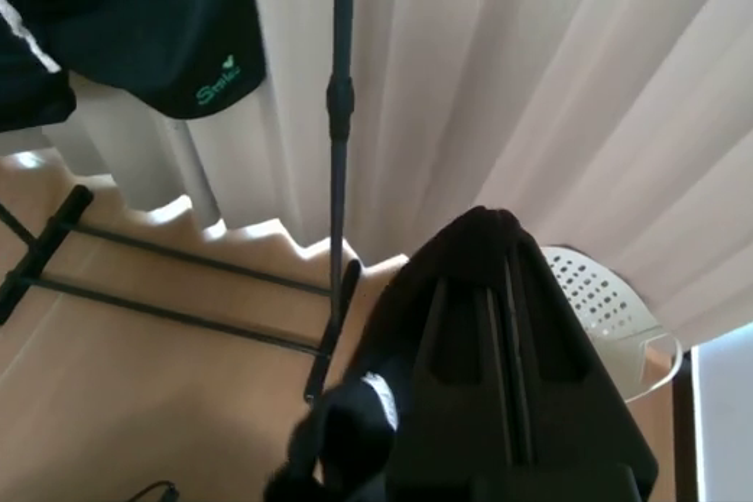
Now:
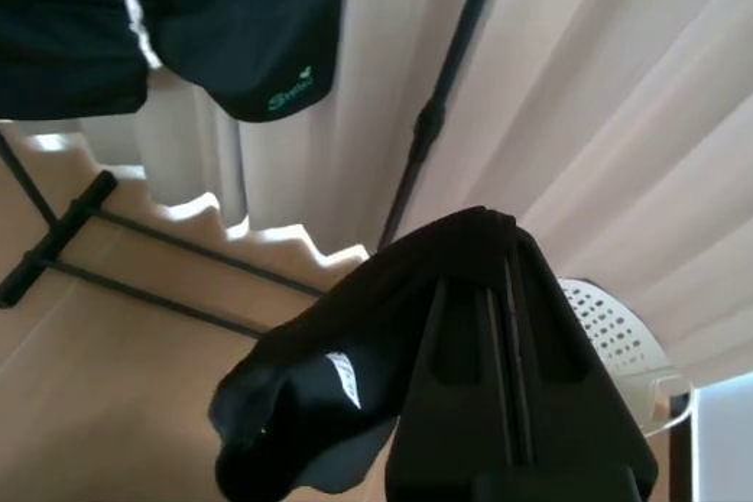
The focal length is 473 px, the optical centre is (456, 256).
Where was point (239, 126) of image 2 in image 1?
[187, 127]
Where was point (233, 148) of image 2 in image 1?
[188, 149]
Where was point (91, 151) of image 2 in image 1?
[66, 164]
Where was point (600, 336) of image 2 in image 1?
[588, 301]
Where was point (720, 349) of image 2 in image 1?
[712, 303]
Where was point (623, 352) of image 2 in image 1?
[611, 315]
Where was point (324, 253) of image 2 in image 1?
[303, 246]
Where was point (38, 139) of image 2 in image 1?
[16, 158]
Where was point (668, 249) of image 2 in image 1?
[638, 205]
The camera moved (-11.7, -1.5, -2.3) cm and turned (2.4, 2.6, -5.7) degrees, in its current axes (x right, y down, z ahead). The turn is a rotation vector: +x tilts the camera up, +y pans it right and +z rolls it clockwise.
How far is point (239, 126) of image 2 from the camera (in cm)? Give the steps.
Same point in image 1: (187, 127)
Lens distortion: small
Without the rotation = (187, 127) rotated by (-2.4, -2.6, 5.7) degrees = (175, 117)
Shift in x = 175 − 239 = -64 px
Pixels from centre = 175 − 456 = -281 px
Depth = (focal length × move right − pixels from centre × move ahead) ÷ shift = (473 × (-11.7) − (-281) × (-2.3)) ÷ (-64) = (-5534.1 − 646.3) ÷ (-64) = -6180.4 ÷ (-64) = 96.6 cm
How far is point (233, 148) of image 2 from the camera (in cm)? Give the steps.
Same point in image 1: (188, 149)
Lens distortion: small
Without the rotation = (188, 149) rotated by (-2.4, -2.6, 5.7) degrees = (173, 140)
Shift in x = 173 − 233 = -60 px
Pixels from centre = 173 − 456 = -283 px
Depth = (focal length × move right − pixels from centre × move ahead) ÷ shift = (473 × (-11.7) − (-283) × (-2.3)) ÷ (-60) = (-5534.1 − 650.9) ÷ (-60) = -6185 ÷ (-60) = 103.1 cm
